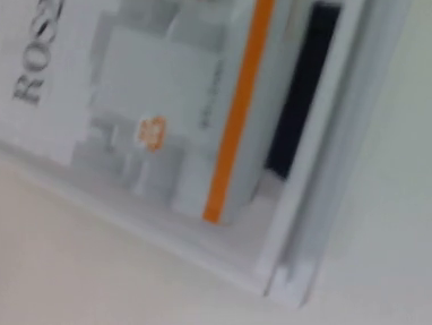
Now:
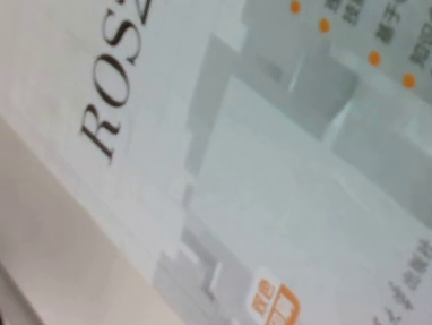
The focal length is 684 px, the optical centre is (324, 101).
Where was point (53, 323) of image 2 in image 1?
out of view
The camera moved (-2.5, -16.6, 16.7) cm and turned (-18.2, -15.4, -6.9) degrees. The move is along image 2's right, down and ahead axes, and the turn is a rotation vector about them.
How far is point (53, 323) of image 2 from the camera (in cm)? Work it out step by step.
Same point in image 1: out of view, so can't triangulate
Estimated depth: about 34.3 cm
